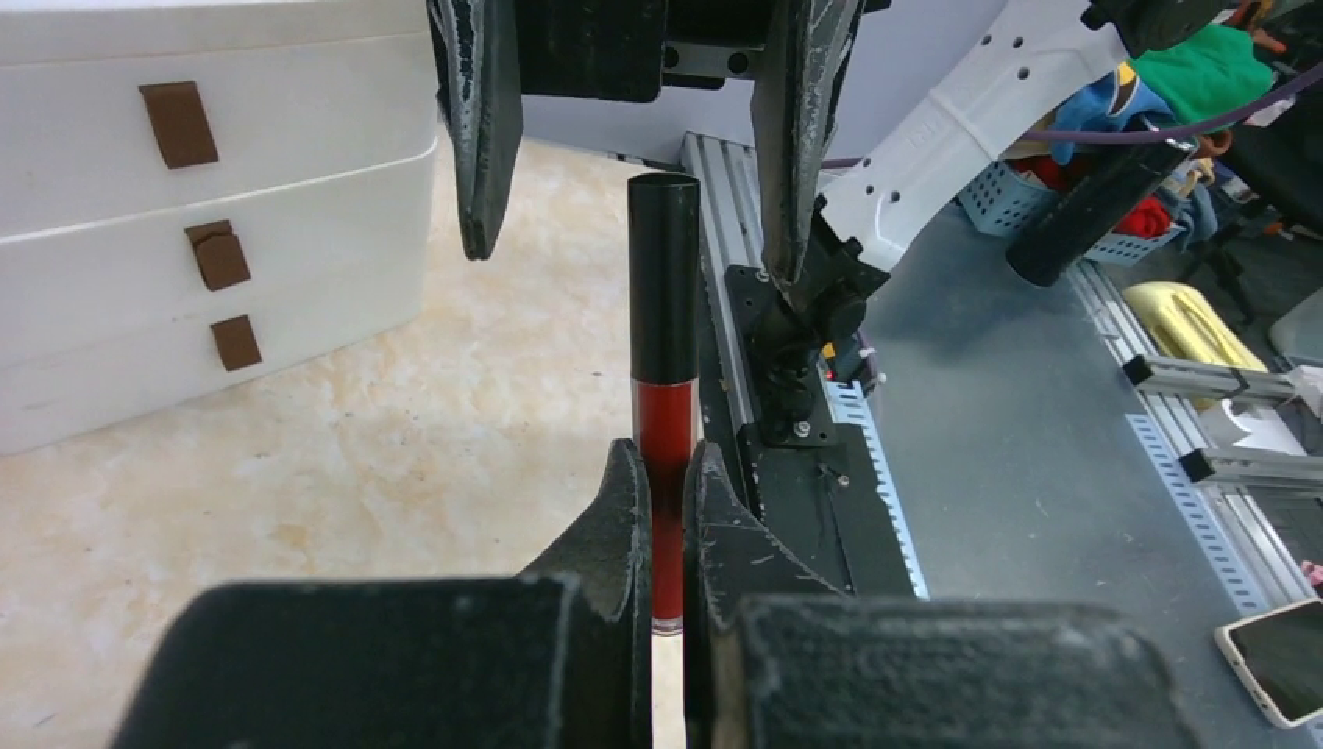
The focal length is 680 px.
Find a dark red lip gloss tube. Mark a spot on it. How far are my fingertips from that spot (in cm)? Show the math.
Where the fingertips would meet: pixel (672, 462), depth ≈ 14.9 cm
Dark red lip gloss tube: pixel (663, 194), depth ≈ 11.7 cm
Ahead = object depth - fingertip depth = 11.7 - 14.9 = -3.2 cm
Right of the fingertips ≈ -0.2 cm
Down from the fingertips ≈ -5.1 cm
Distance = √(ahead² + right² + down²) = √((-3.2)² + (-0.2)² + (-5.1)²) = 6.0 cm
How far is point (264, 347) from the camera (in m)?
0.425
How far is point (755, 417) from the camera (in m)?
0.561
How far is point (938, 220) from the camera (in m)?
0.850
